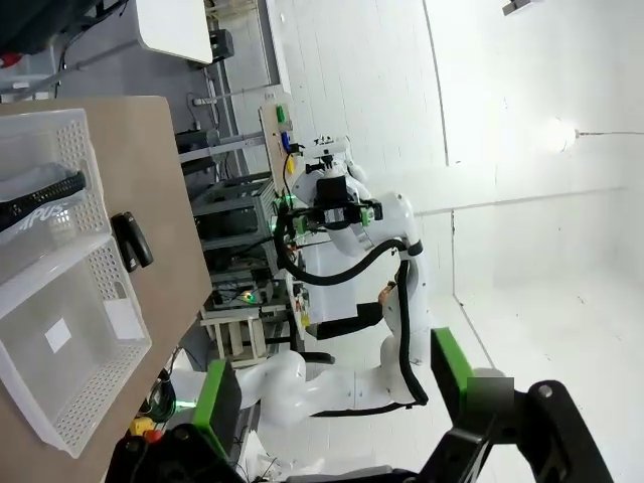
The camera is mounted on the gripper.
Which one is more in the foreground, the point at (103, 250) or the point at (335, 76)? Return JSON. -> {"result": "point at (103, 250)"}
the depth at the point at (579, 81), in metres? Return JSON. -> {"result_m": 3.58}
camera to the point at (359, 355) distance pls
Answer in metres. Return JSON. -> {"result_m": 3.68}
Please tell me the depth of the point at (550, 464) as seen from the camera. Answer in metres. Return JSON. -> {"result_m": 0.07}
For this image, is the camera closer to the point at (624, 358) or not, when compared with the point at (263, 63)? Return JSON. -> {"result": true}
